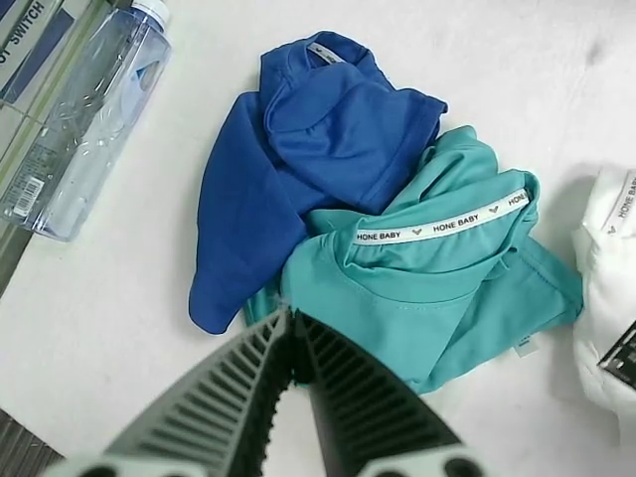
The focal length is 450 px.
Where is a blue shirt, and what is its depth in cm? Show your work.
Position in the image: (299, 169)
Endpoints: (206, 331), (373, 56)
Size in the image = sqrt((373 - 206)^2 + (331 - 56)^2) = 322 px
Actual size: about 24.3 cm
Distance = focal length * actual size / size in the image = 450 * 24.3 / 322 = 34.0 cm
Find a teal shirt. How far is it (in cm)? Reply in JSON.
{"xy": [437, 288], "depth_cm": 27.6}
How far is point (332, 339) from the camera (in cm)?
11.7
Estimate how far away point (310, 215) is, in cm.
32.3
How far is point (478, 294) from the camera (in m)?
0.302
